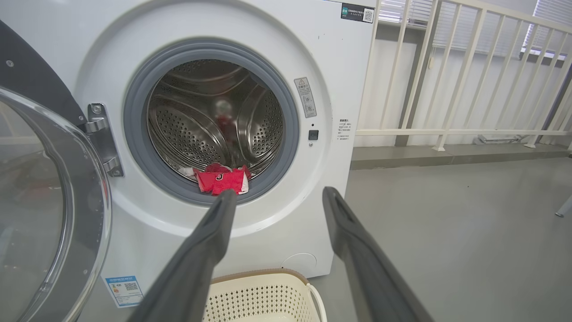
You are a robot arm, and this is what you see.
depth to the crumpled red jersey clothes seen at 221,179	524 millimeters
spatial distance the point at 529,140 to the crumpled red jersey clothes seen at 221,179	2995 millimeters
d(the point at 74,224, the point at 271,279)	407 millimeters
depth order the point at 529,140 vs the point at 74,224 - farther	The point at 529,140
